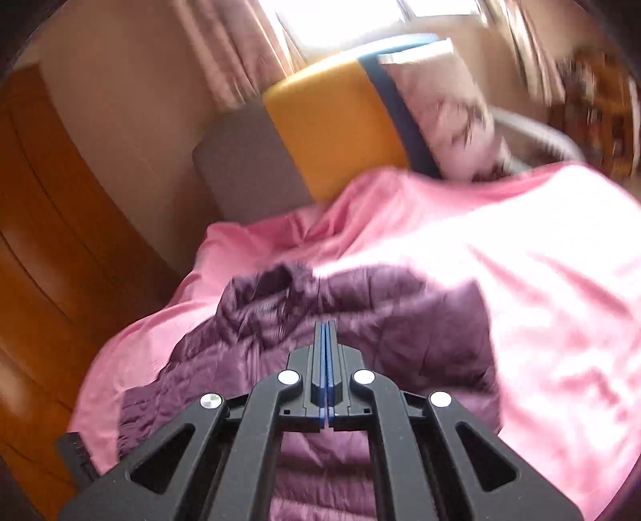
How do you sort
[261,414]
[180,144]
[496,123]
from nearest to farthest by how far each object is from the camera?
[261,414] < [496,123] < [180,144]

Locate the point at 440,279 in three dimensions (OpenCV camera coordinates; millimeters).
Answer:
(151, 14, 285)

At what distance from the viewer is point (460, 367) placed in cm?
17.3

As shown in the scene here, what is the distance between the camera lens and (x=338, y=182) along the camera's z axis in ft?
2.816

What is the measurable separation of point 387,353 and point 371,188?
25.67 inches

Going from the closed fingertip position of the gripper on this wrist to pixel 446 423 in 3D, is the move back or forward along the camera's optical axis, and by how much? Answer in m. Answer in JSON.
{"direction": "back", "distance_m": 0.077}

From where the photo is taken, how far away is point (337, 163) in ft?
2.705

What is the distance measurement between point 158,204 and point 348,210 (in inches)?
45.32

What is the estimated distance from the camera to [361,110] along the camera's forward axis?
726 mm

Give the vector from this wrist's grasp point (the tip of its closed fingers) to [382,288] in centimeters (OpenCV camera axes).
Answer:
(6.9, -1.5, 13.9)

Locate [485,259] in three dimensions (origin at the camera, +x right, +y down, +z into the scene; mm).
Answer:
(211, -12, 265)

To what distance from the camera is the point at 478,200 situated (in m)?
0.558

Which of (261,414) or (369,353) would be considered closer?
(261,414)

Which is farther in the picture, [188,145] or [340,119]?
[188,145]

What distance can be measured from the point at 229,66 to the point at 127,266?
48.84 inches

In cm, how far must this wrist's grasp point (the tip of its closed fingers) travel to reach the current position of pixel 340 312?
16.2

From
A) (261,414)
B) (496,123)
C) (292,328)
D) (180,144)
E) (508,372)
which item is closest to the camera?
(261,414)

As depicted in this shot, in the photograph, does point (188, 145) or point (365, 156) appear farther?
point (188, 145)

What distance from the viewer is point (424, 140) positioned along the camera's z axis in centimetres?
74.5

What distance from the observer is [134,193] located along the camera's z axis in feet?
3.784

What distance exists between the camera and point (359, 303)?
10.93 inches

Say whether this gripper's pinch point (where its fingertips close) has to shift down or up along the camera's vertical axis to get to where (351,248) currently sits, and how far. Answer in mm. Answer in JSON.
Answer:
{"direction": "up", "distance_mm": 95}

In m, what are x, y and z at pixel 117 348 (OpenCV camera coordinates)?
(-0.712, 0.282, 0.625)

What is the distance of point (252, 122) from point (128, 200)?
40.49 inches

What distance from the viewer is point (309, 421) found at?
65 mm

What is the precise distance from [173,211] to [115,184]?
483 millimetres

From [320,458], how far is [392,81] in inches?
38.66
